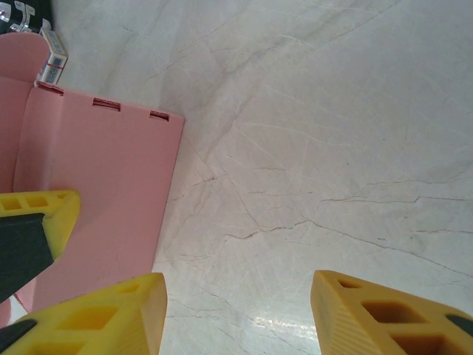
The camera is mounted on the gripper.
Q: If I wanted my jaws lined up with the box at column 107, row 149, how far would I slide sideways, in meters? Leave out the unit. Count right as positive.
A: -0.090
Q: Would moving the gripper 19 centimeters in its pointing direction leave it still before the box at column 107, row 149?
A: no
